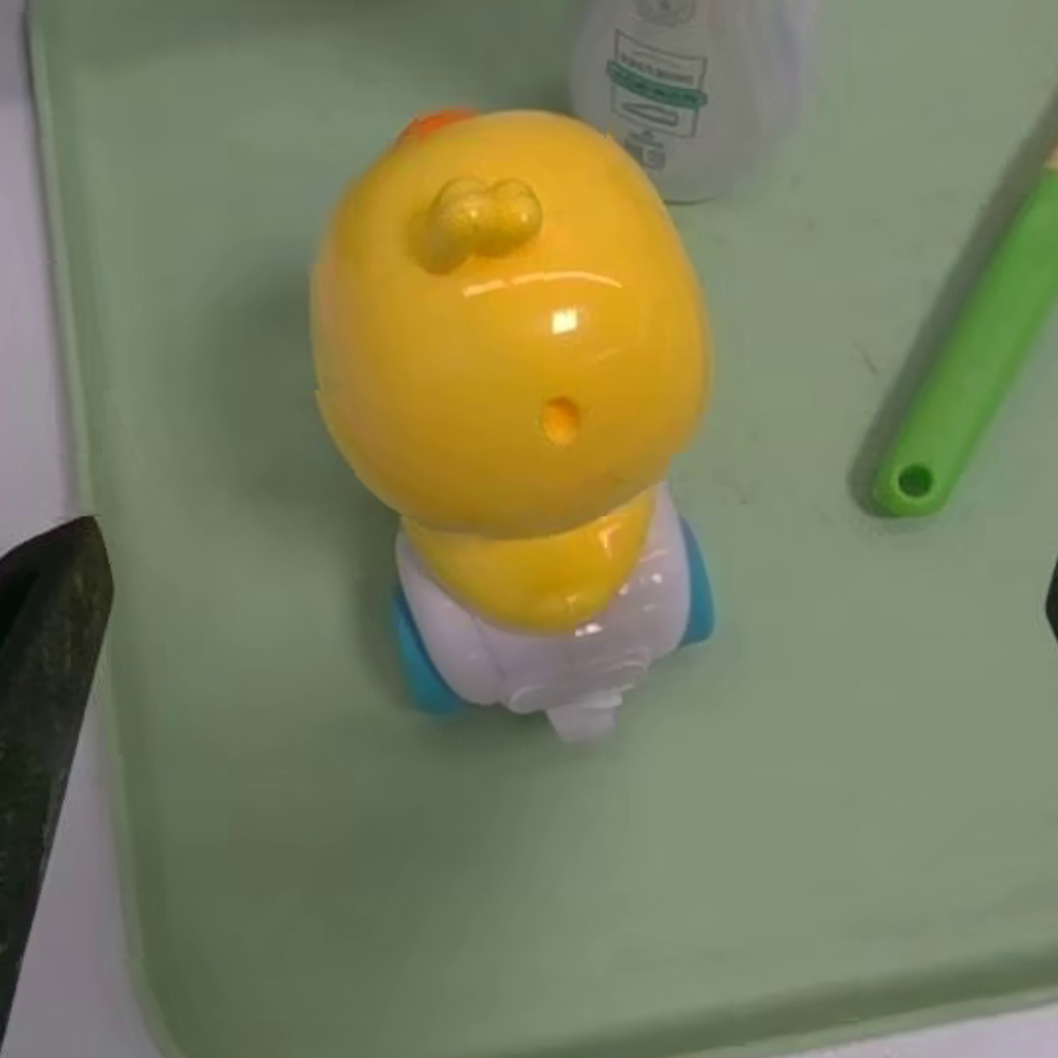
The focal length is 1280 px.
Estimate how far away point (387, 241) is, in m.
0.141
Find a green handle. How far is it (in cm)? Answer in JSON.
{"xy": [1037, 257], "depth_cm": 24.5}
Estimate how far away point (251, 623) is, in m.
0.251
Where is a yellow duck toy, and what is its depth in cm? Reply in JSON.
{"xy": [511, 326], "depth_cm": 13.7}
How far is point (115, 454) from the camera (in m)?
0.261
